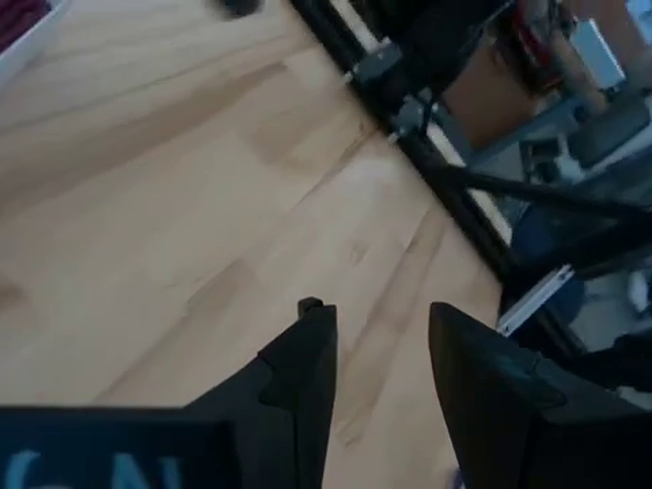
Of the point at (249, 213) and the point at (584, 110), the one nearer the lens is the point at (249, 213).
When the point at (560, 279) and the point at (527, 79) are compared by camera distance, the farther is the point at (527, 79).
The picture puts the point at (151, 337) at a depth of 30.3 centimeters.
